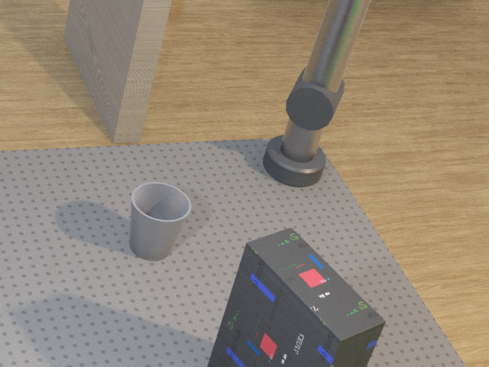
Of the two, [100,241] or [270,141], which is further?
[270,141]

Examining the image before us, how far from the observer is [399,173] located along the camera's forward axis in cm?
335.6

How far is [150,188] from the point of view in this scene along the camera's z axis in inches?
63.92

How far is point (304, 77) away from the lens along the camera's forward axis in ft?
5.75

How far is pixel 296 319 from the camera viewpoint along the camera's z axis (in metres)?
1.32

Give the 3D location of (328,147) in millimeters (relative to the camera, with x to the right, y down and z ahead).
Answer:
(233, -99, 3368)

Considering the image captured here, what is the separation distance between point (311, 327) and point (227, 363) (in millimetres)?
180

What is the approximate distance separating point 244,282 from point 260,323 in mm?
51

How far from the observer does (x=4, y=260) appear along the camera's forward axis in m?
1.56

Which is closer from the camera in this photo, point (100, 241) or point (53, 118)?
point (100, 241)

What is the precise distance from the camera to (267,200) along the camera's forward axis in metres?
1.79

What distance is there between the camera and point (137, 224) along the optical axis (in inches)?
62.44

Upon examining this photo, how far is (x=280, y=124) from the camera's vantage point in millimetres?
3404

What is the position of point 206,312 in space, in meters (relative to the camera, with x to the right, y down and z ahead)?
(-0.049, 0.168, 1.571)

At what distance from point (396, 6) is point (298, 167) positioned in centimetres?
243.5

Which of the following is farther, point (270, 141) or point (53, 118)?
point (53, 118)

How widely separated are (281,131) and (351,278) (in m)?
1.71

